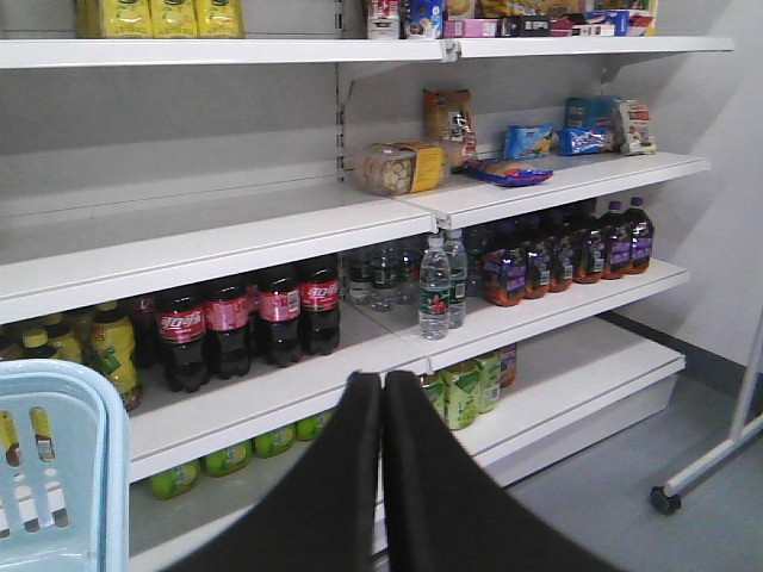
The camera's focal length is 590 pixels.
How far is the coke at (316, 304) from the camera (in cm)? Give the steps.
Physical size ≈ 6.9 cm
Opposite edges: (302, 305), (338, 304)
Size in pixels = sqrt((338 - 302)^2 + (305 - 304)^2) = 36 px
Depth = focal length * physical size / size in pixels = 590 * 6.9 / 36 = 113.1 cm
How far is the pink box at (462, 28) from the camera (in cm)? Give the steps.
Physical size ≈ 9.7 cm
Opposite edges: (444, 28), (496, 28)
Size in pixels = 496 - 444 = 52 px
Depth = focal length * physical size / size in pixels = 590 * 9.7 / 52 = 110.1 cm
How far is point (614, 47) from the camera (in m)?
1.160
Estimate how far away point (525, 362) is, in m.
1.629
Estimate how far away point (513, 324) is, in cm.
129.5
